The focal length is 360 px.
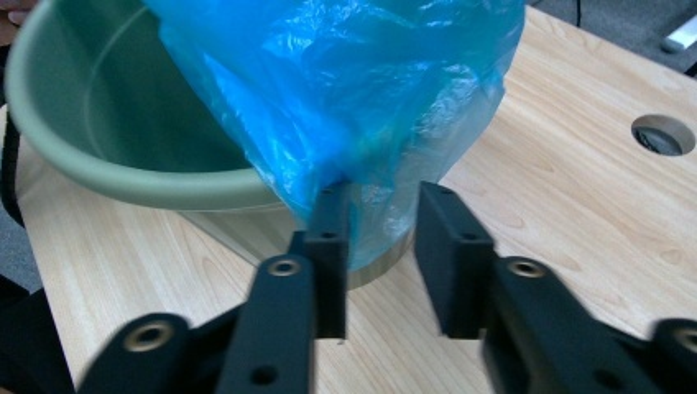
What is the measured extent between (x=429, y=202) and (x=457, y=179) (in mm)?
244

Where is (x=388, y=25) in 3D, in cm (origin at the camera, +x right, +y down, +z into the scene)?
(1.2, -5.2, 10.7)

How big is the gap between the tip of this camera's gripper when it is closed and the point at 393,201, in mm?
27

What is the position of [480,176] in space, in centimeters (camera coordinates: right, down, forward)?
(12.0, -1.8, 32.4)

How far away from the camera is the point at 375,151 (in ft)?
0.34

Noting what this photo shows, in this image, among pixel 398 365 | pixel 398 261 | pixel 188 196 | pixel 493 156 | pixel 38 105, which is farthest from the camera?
pixel 493 156

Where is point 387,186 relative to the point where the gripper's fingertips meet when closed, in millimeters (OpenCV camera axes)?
(5, -10, 10)

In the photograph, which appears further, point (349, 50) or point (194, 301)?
point (194, 301)

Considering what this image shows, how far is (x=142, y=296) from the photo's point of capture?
0.30 metres

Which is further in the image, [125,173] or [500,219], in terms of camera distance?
[500,219]

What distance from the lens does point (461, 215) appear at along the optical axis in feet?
0.28

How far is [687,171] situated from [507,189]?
0.15 metres

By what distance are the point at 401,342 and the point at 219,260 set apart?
166 millimetres

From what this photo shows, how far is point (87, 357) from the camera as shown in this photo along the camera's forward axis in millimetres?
278

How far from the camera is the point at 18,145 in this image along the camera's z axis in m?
0.40

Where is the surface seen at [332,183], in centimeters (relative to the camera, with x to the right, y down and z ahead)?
(-0.4, -0.4, 10.3)

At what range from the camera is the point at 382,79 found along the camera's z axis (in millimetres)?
110

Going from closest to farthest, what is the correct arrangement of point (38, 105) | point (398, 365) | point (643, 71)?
point (38, 105) → point (398, 365) → point (643, 71)

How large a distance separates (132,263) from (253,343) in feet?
1.05

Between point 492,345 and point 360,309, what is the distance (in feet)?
0.69

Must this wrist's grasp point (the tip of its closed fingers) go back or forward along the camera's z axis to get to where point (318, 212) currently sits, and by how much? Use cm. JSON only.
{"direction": "back", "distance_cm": 2.6}

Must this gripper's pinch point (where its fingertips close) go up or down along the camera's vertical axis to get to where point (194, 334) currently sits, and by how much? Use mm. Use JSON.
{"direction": "down", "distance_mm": 18}

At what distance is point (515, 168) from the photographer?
0.32 m

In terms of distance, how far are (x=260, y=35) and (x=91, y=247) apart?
322 mm

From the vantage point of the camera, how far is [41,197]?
367 mm

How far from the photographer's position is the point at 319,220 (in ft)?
0.27

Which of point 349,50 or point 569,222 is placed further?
point 569,222
